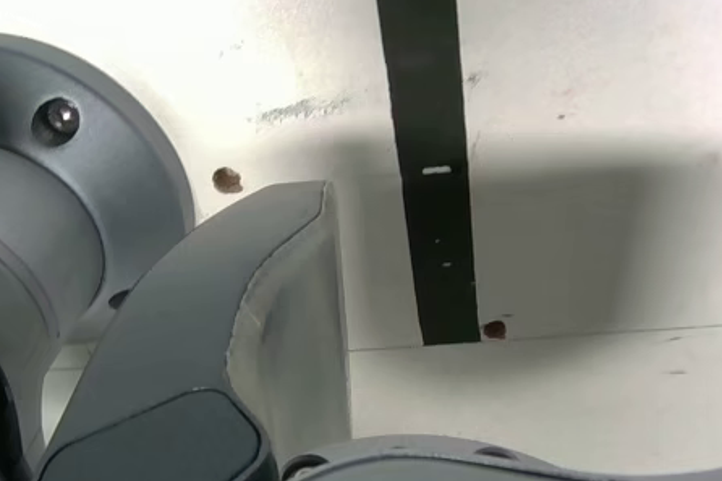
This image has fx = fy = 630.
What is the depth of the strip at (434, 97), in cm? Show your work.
Actual size ≈ 2.0 cm
Edges: (390, 102), (464, 95)
Apparent size = √((464 − 390)² + (102 − 95)²) = 74 px
Depth = focal length × actual size ÷ apparent size = 630 × 2.0 ÷ 74 = 17.0 cm
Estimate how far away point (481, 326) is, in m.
0.217
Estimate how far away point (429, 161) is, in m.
0.184
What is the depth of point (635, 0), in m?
0.156
